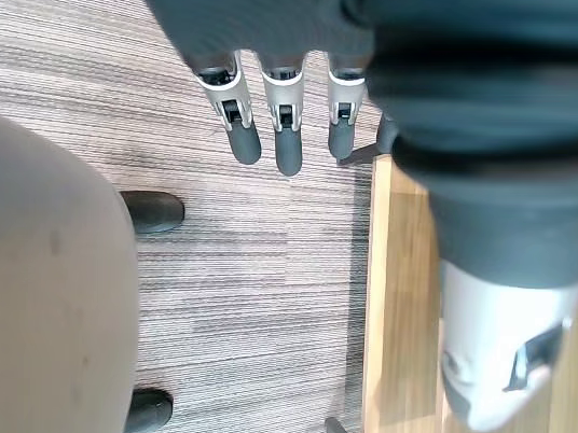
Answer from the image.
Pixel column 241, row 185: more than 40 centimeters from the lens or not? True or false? true
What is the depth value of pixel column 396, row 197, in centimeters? Approximately 53.9 centimeters.
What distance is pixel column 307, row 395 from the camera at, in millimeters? 623 millimeters.
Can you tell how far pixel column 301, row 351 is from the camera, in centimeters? Depth: 61.5 centimeters.
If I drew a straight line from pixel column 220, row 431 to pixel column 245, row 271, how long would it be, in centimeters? Around 27.5 centimeters.
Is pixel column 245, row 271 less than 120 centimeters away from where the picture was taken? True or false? true
